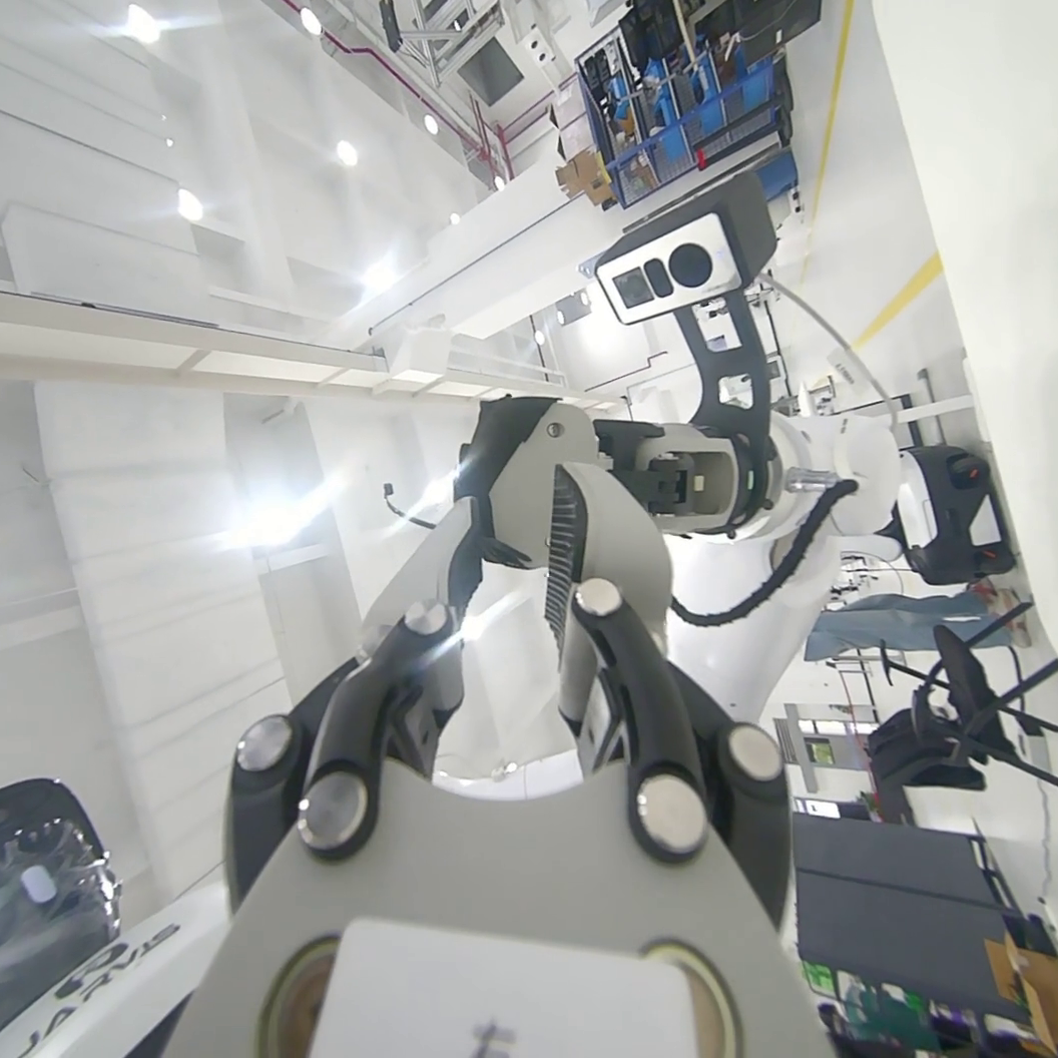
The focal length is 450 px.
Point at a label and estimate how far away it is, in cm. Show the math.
Position in the image: (479, 1002)
Opposite edges: (329, 989), (692, 989)
Apparent span = 692 - 329 = 363 px
Actual span ~ 3.7 cm
Distance from the camera = focal length * actual span / apparent span = 450 * 3.7 / 363 = 4.6 cm
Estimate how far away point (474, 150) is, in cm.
633.7
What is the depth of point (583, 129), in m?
4.120
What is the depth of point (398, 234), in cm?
575.0
